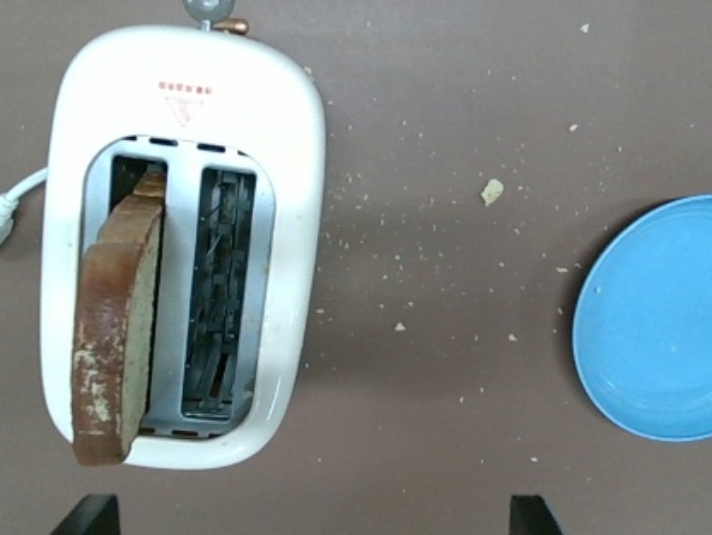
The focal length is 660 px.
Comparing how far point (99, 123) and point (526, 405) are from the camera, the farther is point (526, 405).
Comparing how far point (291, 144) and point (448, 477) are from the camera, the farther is point (448, 477).
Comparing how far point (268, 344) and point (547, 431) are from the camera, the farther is point (547, 431).
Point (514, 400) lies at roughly 53.4 centimetres from the camera.
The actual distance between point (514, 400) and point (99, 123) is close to 38.1 centimetres.
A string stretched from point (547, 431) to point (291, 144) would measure 35.6 centimetres.
